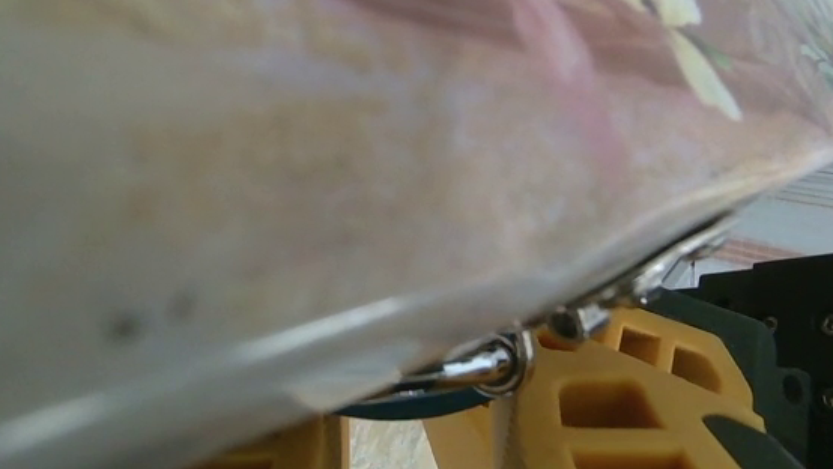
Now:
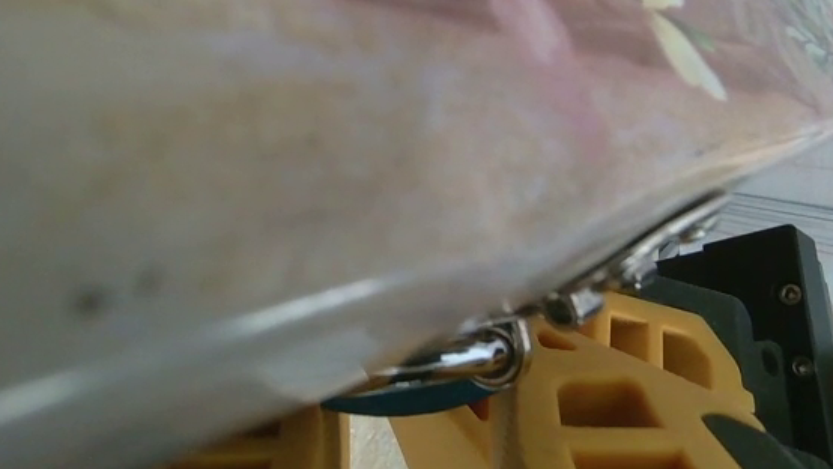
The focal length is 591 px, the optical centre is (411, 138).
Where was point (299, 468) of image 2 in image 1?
on the gripper
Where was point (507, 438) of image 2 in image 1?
on the gripper
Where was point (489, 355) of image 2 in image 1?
moved
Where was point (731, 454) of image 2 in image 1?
on the gripper
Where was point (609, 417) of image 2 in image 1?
on the gripper
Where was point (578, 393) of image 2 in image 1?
on the gripper
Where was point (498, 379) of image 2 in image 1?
on the gripper
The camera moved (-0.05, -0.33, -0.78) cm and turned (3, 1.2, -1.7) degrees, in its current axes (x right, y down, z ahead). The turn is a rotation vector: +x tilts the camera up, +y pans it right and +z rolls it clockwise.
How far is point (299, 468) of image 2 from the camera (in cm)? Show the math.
In image 1: it moves with the camera, so can't triangulate
Depth by eye ≈ 5.8 cm
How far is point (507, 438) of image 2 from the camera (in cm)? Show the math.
In image 1: it moves with the camera, so can't triangulate
Depth by eye ≈ 6.2 cm
